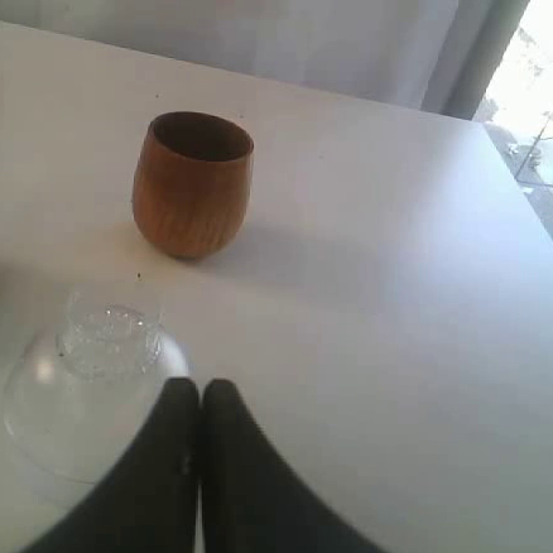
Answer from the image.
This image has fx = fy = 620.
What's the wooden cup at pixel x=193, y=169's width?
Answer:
7.3 centimetres
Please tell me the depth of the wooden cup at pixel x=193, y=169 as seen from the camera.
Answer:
36.5 centimetres
